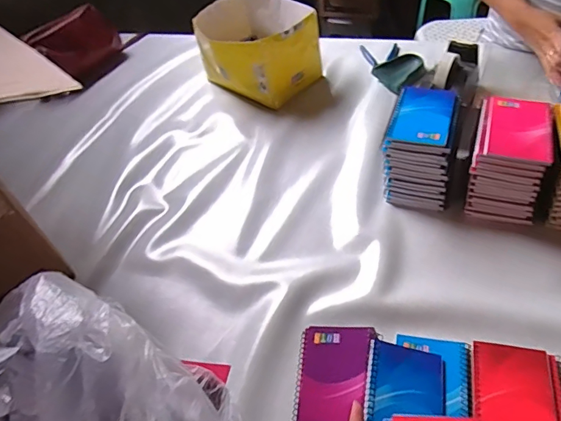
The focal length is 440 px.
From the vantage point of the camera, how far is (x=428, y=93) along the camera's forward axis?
2.141ft

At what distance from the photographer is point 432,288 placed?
559 millimetres

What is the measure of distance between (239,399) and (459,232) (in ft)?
1.195

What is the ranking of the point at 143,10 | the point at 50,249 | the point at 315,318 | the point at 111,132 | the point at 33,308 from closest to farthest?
the point at 33,308 → the point at 315,318 → the point at 50,249 → the point at 111,132 → the point at 143,10

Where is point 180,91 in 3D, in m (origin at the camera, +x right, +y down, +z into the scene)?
(-0.211, -0.259, 0.974)

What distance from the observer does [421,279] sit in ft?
1.872

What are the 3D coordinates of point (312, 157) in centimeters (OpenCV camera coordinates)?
(5.9, -9.5, 77.8)

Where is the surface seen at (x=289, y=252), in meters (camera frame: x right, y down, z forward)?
(0.016, 0.061, 0.655)

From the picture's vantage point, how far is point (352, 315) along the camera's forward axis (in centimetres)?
55.7

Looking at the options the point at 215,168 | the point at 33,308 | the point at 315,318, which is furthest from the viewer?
the point at 215,168

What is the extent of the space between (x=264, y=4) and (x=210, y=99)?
238 millimetres

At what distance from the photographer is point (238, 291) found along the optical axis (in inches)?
24.60

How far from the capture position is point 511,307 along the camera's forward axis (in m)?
0.526

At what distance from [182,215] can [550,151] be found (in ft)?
1.809

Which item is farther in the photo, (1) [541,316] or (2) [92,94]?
(2) [92,94]

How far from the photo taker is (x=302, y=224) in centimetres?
69.0

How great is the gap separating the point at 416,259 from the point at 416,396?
18.0cm

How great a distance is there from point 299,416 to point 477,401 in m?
0.192

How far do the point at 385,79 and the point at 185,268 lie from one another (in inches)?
21.01

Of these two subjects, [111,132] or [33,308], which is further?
[111,132]

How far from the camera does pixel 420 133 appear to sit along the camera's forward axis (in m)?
0.595

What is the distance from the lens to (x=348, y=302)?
22.49 inches

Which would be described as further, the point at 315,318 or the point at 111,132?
the point at 111,132
